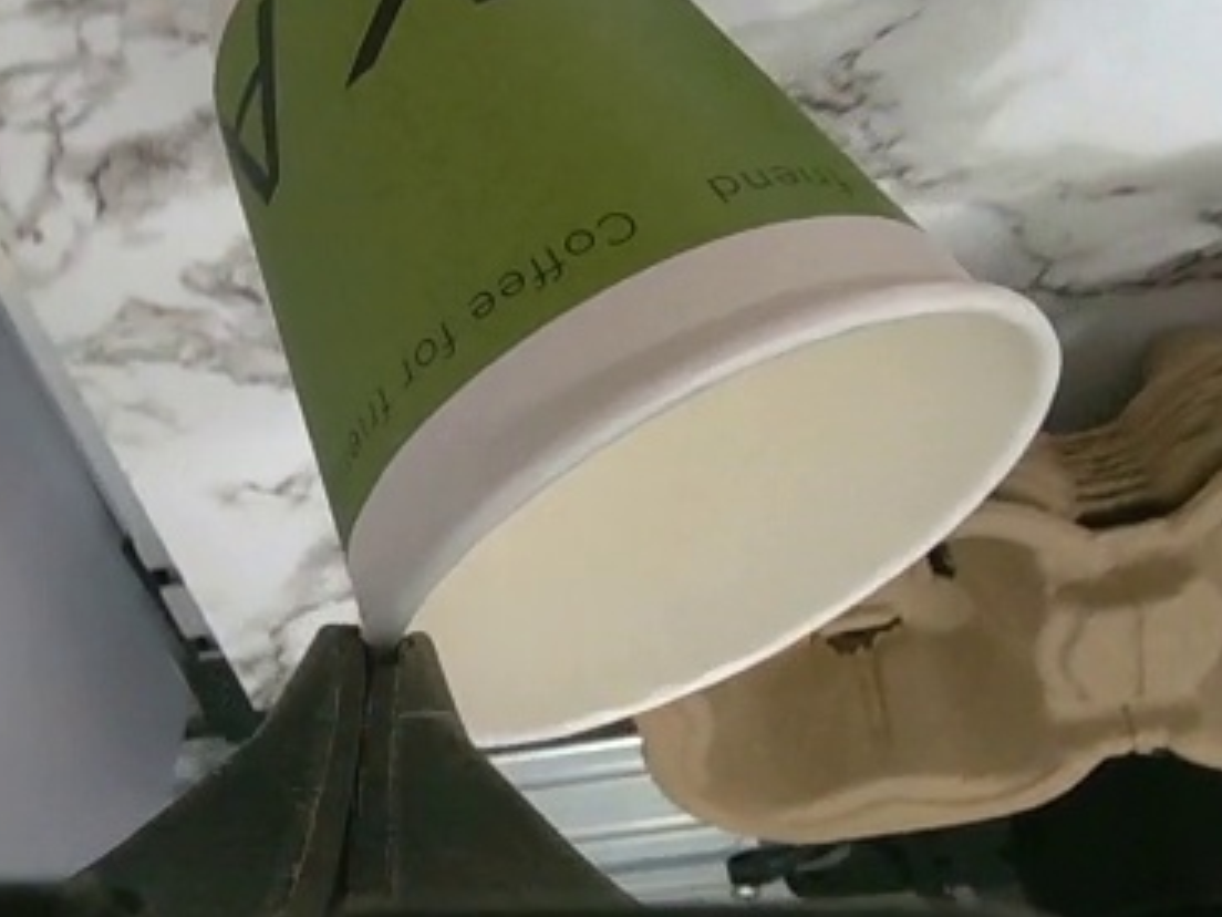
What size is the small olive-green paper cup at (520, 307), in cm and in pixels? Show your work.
Physical span ≈ 12.1 cm
Endpoints: (217, 32), (846, 604)
Span in pixels = √((846 − 217)² + (604 − 32)²) = 850 px
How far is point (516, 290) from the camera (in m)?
0.131
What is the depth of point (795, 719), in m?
0.328
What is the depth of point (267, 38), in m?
0.176
